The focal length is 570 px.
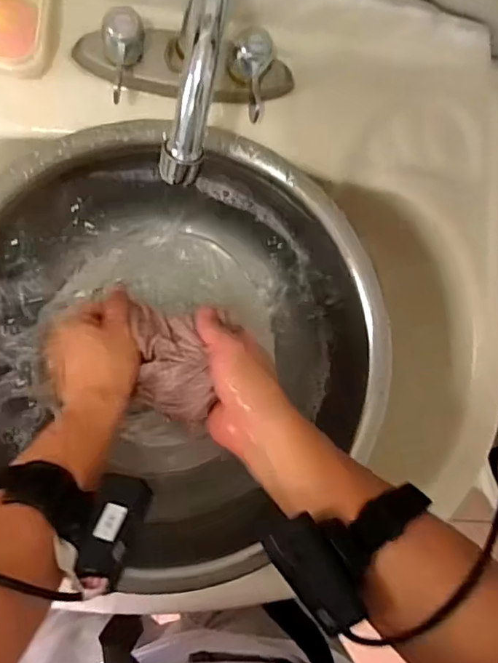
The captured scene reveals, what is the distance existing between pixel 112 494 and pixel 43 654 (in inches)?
13.24

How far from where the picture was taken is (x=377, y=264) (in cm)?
57.8

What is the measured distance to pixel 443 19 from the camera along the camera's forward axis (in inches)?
19.45

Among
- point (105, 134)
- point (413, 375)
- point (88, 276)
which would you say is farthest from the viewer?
point (413, 375)

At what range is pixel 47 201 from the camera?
479mm

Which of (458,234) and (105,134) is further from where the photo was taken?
(458,234)

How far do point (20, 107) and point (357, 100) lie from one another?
28.3cm

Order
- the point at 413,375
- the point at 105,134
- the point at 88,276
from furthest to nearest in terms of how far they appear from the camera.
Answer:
the point at 413,375
the point at 88,276
the point at 105,134

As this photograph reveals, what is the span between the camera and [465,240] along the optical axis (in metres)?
0.535

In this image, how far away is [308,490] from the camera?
1.295ft

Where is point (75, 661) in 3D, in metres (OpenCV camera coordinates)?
(-0.174, 0.329, 0.554)

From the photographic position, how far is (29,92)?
0.453 m

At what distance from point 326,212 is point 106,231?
197 mm

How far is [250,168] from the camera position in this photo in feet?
1.605

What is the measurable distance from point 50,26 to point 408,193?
34.0 centimetres

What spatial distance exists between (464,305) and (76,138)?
0.380 meters

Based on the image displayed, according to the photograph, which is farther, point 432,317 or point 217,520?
point 432,317

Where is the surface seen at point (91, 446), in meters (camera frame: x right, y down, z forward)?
(-0.113, 0.082, 0.395)

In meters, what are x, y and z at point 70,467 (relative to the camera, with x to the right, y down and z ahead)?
(-0.122, 0.093, 0.378)

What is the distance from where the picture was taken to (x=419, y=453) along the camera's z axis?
58.1 cm

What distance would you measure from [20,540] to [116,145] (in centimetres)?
31.6

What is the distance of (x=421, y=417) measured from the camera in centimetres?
58.0

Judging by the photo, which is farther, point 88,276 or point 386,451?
point 386,451
